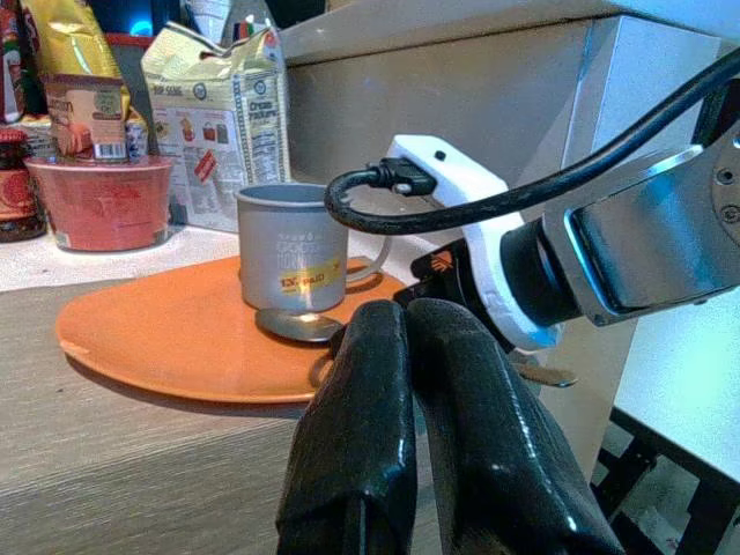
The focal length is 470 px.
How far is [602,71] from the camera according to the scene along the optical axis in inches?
9.65

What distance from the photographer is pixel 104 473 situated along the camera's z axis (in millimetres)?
183

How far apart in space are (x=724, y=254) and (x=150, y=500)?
9.11 inches

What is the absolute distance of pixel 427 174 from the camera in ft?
0.63

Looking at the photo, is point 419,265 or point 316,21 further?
point 316,21

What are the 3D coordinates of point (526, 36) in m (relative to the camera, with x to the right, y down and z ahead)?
(0.090, -0.145, 0.280)

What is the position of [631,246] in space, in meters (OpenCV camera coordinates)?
(0.086, -0.011, 0.157)

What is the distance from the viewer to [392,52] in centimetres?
41.5

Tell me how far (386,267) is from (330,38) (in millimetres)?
255

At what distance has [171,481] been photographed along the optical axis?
0.20 m

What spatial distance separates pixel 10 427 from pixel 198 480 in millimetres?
82

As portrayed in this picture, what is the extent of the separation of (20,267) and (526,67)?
1.350ft

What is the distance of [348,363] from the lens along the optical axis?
72 mm

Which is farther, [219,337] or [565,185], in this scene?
[219,337]

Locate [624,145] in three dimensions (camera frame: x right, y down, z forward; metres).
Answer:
(0.075, -0.040, 0.141)

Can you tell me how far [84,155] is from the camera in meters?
0.42

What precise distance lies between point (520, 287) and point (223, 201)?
393 mm

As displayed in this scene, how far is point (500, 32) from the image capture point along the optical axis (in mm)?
294

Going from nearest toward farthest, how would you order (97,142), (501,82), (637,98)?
(637,98)
(501,82)
(97,142)

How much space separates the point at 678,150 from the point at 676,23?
0.16 meters

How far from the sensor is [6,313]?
0.971 ft

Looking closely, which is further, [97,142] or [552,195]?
[97,142]

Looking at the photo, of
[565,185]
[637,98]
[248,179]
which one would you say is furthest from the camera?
[248,179]
